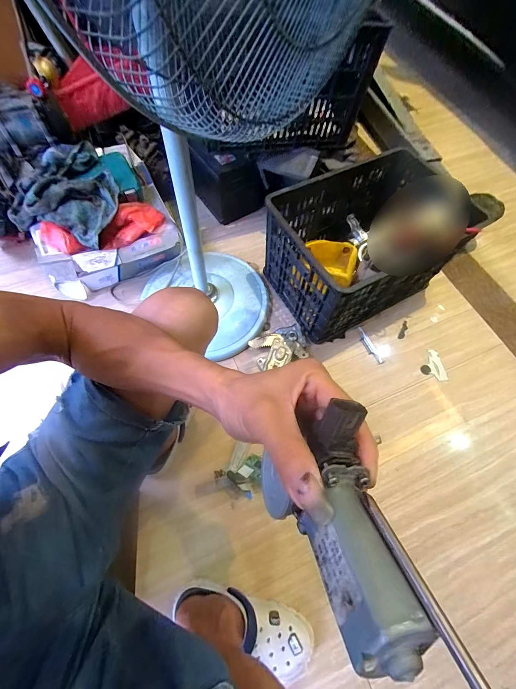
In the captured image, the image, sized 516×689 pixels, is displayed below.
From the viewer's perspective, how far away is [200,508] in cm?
65.3

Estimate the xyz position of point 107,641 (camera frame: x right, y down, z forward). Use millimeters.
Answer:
(-174, 343, 322)

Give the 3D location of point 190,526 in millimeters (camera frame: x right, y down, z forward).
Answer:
(-154, 417, 639)

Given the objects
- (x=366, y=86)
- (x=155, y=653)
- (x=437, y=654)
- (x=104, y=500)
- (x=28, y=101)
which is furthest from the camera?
(x=366, y=86)

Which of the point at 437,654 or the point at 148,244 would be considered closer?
the point at 437,654

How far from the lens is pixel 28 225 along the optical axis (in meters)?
0.759

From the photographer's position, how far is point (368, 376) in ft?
2.617

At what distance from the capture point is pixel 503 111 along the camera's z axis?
48.74 inches

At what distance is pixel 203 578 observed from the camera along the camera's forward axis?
1.928ft

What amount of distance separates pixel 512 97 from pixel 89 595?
6.881 feet

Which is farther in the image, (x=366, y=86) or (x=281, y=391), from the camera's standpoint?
(x=366, y=86)

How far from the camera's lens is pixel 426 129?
4.233 feet

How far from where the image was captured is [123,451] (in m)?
0.390

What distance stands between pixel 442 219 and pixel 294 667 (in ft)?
3.170

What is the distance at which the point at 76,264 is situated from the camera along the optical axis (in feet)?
2.500

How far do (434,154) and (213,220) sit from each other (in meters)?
0.890

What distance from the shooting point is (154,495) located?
65.0cm

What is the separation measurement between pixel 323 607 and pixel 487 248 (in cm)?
120.5

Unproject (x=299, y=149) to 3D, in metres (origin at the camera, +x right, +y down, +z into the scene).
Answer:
(0.123, -0.573, 0.819)

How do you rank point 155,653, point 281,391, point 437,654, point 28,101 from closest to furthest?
point 281,391, point 155,653, point 437,654, point 28,101

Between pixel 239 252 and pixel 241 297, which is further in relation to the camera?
pixel 239 252

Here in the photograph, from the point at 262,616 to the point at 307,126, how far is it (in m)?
1.196

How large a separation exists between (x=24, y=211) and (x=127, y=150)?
1.195 ft
